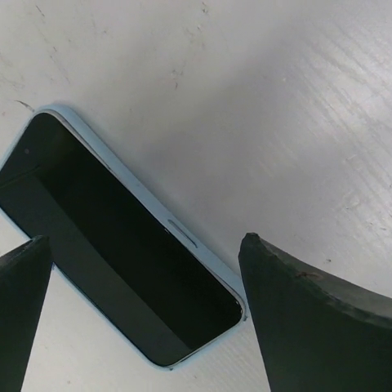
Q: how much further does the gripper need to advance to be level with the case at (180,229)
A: ~1.0 inches
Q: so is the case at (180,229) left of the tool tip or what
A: no
